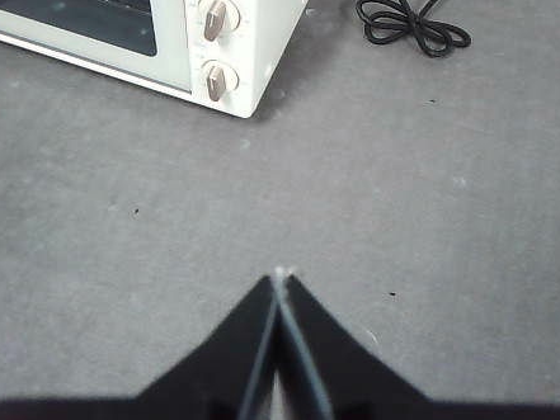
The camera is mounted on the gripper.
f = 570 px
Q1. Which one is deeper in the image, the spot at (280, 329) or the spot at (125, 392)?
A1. spot at (125, 392)

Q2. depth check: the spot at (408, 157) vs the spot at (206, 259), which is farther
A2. spot at (408, 157)

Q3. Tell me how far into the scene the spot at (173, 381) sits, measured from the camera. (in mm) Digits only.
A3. 85

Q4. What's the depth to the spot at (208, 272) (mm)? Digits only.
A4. 515

